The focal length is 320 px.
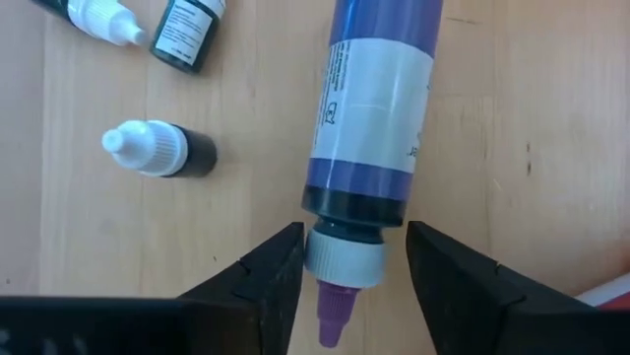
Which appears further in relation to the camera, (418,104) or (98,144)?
(98,144)

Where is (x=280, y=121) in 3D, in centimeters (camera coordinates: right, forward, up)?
(-1.5, 12.7, 2.4)

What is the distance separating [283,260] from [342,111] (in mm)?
44

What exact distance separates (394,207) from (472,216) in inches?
1.88

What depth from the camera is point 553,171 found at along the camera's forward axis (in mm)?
119

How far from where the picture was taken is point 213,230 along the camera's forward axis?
0.420ft

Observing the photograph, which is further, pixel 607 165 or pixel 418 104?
pixel 607 165

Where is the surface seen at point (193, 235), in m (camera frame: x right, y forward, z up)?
(-0.050, 0.128, -0.022)

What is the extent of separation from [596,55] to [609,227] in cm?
6.4

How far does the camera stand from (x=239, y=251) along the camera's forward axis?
0.127m

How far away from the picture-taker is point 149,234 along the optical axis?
5.11 inches

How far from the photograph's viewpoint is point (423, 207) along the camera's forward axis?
12.2 cm

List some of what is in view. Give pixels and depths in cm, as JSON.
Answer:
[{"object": "purple bottle", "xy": [372, 129], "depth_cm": 8.8}]

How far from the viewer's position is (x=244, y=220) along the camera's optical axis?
127 millimetres

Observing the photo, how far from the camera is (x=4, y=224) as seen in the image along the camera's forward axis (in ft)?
0.441

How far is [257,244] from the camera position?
12.7cm

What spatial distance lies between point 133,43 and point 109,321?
0.132 m
